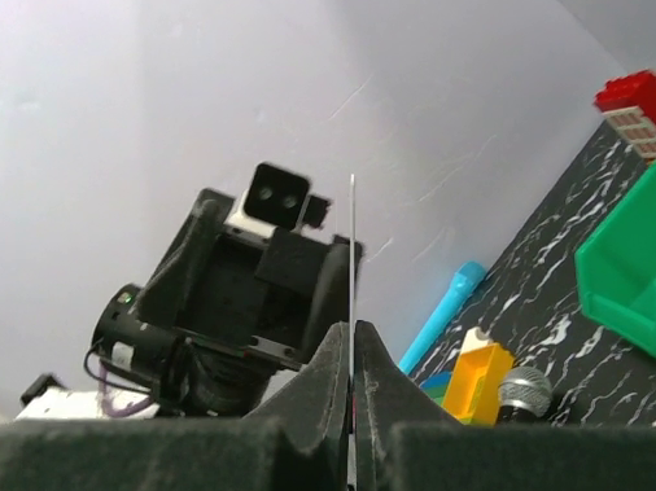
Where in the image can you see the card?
(354, 237)

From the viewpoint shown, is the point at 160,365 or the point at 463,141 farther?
the point at 463,141

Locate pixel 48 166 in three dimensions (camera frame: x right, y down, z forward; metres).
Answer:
(-0.399, -0.112, 0.753)

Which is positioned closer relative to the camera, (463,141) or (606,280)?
(606,280)

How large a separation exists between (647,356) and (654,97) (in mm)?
254

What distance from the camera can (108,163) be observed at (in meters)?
0.760

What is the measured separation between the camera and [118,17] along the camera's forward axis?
2.409 feet

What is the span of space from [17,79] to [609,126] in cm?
85.7

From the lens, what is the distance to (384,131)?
788 millimetres

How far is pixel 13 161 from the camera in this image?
747mm

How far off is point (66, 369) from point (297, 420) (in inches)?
33.03

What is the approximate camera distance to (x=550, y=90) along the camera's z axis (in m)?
0.801

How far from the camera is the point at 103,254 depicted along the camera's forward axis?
0.776m

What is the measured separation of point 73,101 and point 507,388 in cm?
68.6

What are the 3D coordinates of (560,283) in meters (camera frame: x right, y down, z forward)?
(0.283, 0.046, 0.599)

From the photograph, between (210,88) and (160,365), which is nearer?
(160,365)

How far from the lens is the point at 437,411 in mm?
79

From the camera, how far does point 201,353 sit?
1.048 feet
